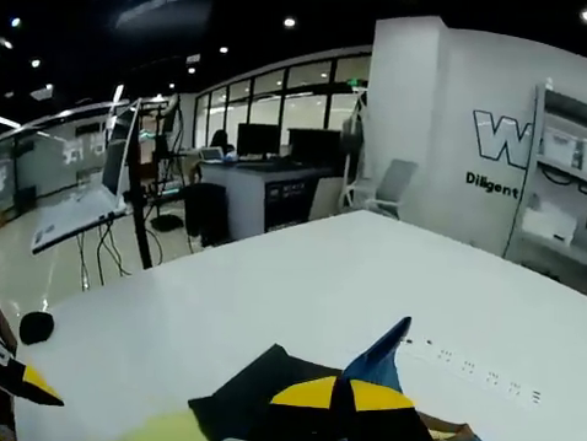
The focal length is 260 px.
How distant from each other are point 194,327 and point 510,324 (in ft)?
1.844

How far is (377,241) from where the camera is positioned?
2.320 ft

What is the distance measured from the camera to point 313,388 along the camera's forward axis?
8.5 centimetres

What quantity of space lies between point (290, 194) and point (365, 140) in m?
0.883

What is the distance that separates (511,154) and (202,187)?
290.4cm

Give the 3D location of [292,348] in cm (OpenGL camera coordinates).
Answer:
(-0.5, -17.0, -31.9)

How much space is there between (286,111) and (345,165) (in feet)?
7.151

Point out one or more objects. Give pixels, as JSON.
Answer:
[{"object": "blue sleeve", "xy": [381, 349]}]

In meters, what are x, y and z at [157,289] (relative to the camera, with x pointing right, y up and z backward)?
(-0.265, -0.119, -0.439)

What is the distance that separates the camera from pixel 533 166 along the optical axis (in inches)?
44.66

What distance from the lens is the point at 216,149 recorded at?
2.918 m

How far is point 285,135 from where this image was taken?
4.194 metres

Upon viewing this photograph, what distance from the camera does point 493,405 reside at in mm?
187

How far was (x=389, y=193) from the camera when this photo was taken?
2031 mm

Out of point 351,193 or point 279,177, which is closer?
point 279,177

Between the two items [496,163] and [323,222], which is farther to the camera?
[496,163]

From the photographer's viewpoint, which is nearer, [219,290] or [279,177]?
[219,290]

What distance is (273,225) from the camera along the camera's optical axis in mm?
2289
